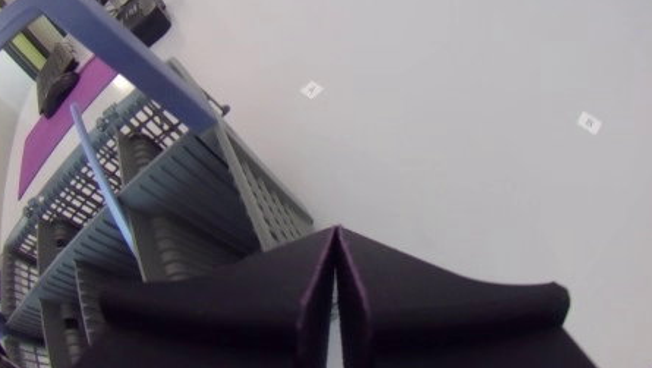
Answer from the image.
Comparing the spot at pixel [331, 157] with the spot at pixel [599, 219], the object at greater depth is the spot at pixel [331, 157].
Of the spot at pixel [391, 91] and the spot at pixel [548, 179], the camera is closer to the spot at pixel [548, 179].
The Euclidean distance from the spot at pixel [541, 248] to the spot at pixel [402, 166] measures 11.0 cm.
